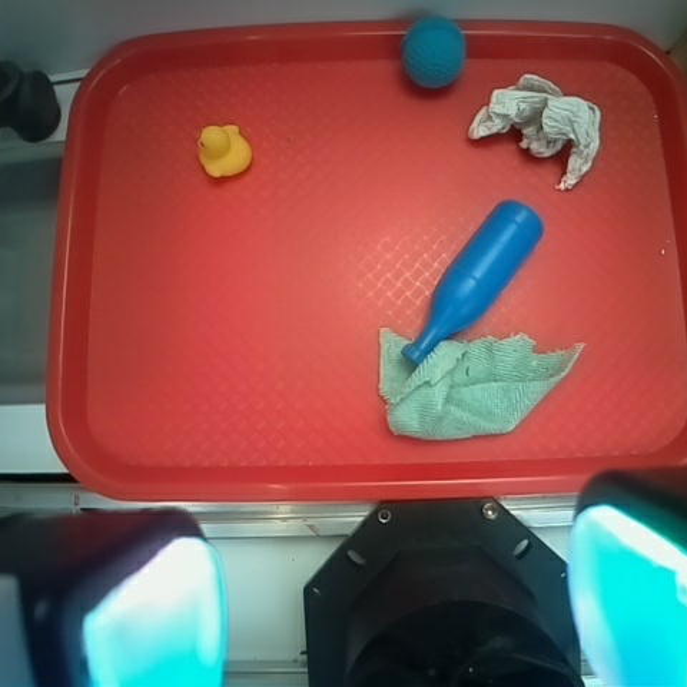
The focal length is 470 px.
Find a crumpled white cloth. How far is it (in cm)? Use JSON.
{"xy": [543, 122], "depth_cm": 26.6}
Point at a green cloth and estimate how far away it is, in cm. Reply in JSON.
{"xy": [470, 385], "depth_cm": 26.3}
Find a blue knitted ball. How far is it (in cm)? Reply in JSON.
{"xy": [434, 49], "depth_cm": 27.3}
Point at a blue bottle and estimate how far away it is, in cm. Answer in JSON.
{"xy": [474, 279], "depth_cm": 26.0}
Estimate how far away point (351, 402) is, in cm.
28.2
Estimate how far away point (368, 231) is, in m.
0.291
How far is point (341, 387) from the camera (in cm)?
28.3
